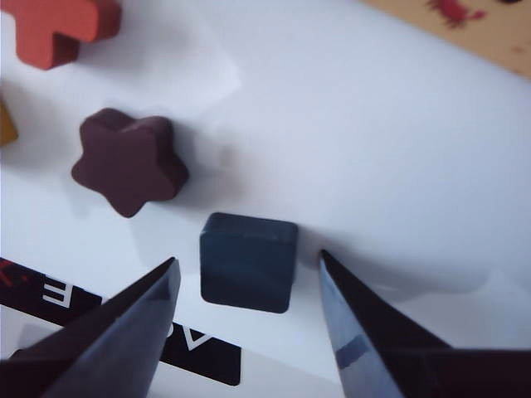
Input: Is the red cross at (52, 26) down or up from the star cut-out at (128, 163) as it appears in the image?
Output: up
Input: width of the cube at (247, 252) more than 7 cm?
Output: no
Input: Determine whether the red cross is down or up from the cube at (247, 252) in the image.
Output: up
Input: If the robot picked up the cube at (247, 252), would it need to carry it left or right to reach the red cross?
Output: left
Input: Quick one: in the image, is the cube at (247, 252) right of the star cut-out or left of it?
Output: right
